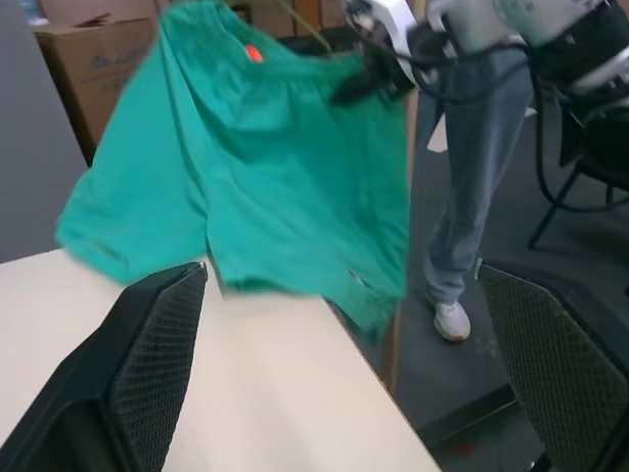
- What is the depth value of point [379, 253]? I need it in cm. Roughly is fine. Digits only.
= 45
- Camera-to-point [74, 199] range? I need it in cm. Roughly is fine. Digits only.
= 42
- Give the depth of point [507, 42] relative to the camera. I need it in cm. Roughly is fine. Digits only.
= 32
- Work out how far point [386, 272] is from the camera's viewpoint. I need it in cm. Roughly is fine. Digits only.
= 43
